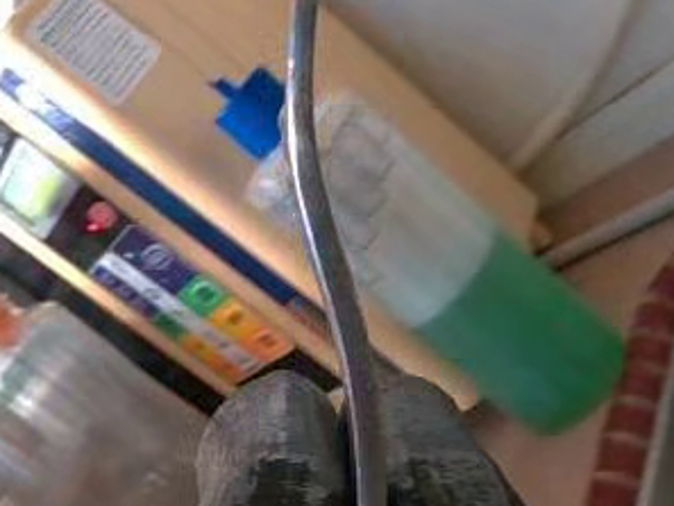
I need to know which of the point at column 135, row 314 and the point at column 225, row 230 is farther from the camera.
the point at column 135, row 314
In this picture, how far from the camera is the point at column 7, row 44? Roughly is fine.
roughly 37cm
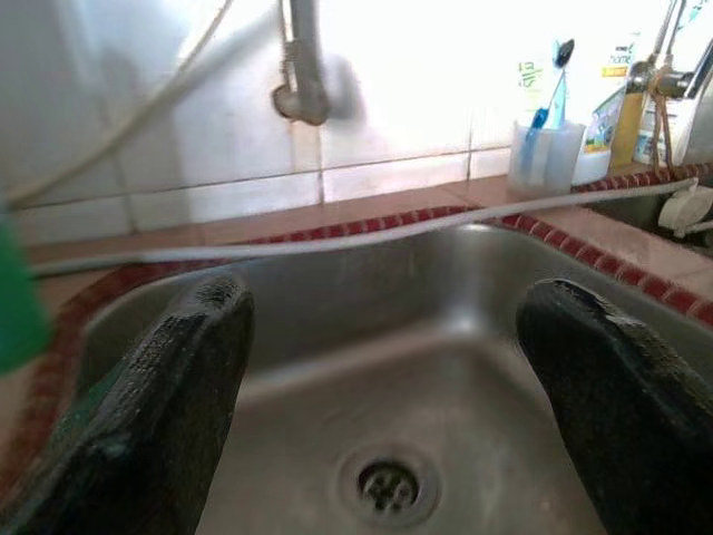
I need to know which of the point at column 89, row 247 and the point at column 384, row 378 is farther from the camera.
the point at column 384, row 378
In this picture, how far from the camera is the point at column 430, row 438? Roughly is fine.
roughly 41cm
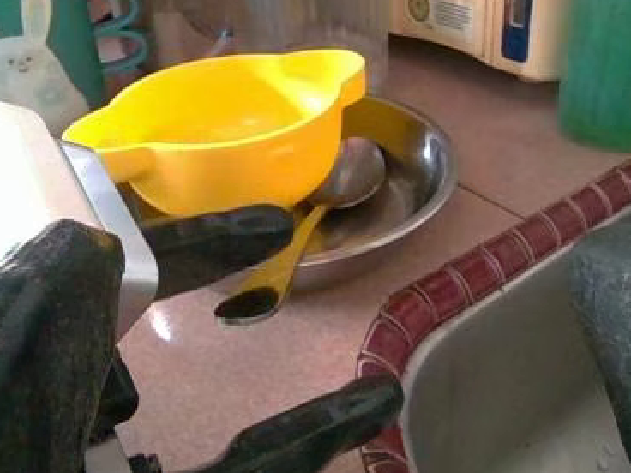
I need to know which of the point at column 431, row 127 and the point at column 81, row 276 is farther from the camera.
the point at column 431, row 127
In this picture, how far from the camera is the point at column 309, row 4? Roughly is fine.
roughly 37cm
